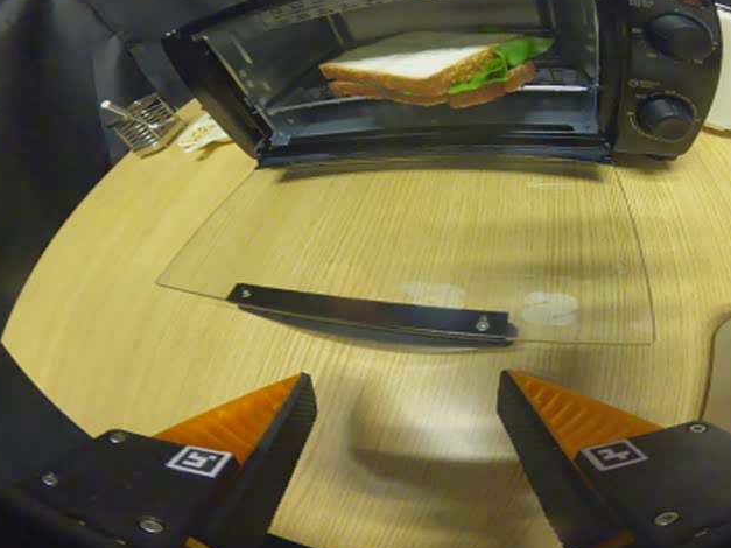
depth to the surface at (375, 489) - 172 millimetres
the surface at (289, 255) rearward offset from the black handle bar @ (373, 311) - 74 millimetres
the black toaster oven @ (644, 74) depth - 137 millimetres
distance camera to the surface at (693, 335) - 151 millimetres
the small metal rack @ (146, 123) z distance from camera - 557 millimetres
